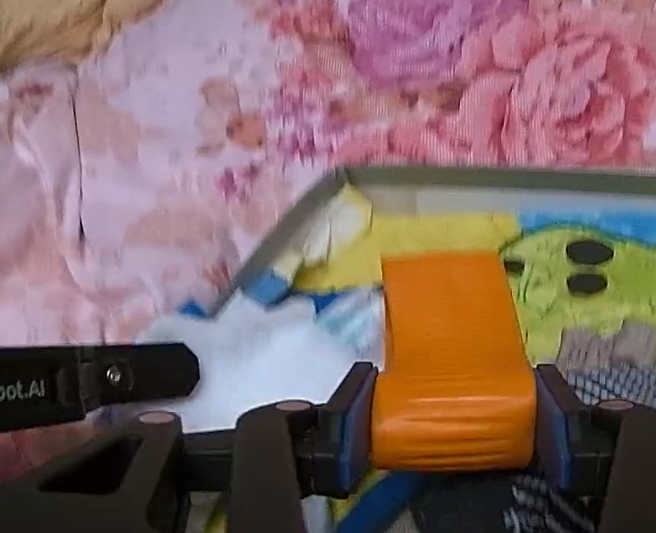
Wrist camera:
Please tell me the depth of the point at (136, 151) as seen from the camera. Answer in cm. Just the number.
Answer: 44
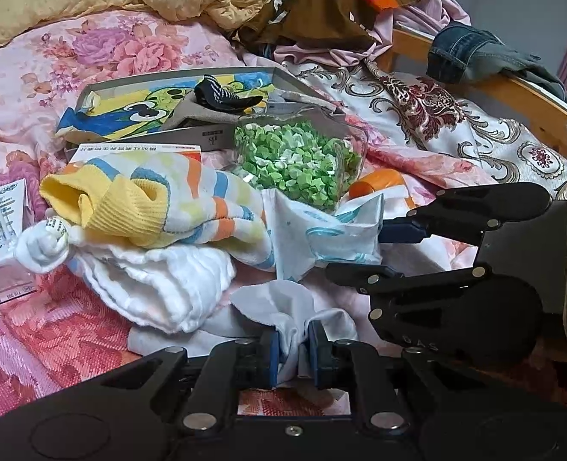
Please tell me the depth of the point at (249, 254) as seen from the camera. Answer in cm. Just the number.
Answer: 20
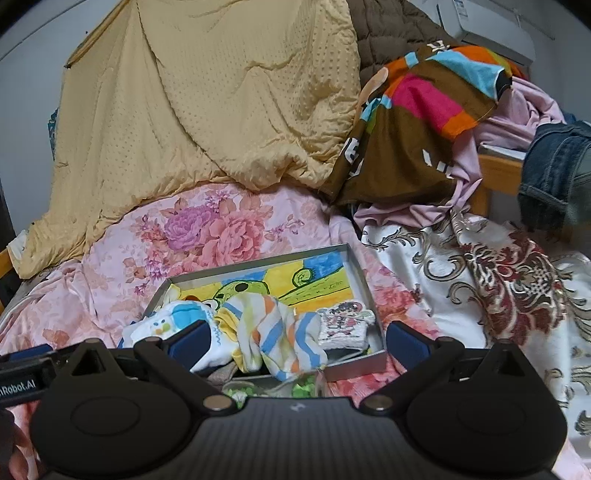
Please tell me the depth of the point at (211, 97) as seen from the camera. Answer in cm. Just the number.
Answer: 80
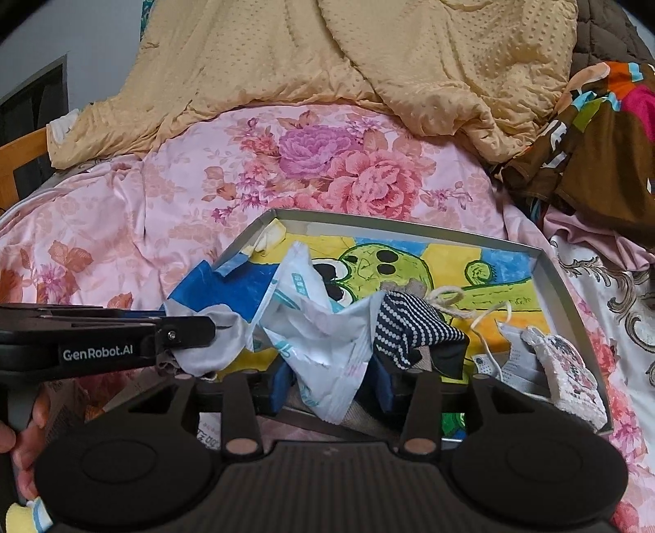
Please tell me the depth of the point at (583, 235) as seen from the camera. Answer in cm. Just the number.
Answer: 32
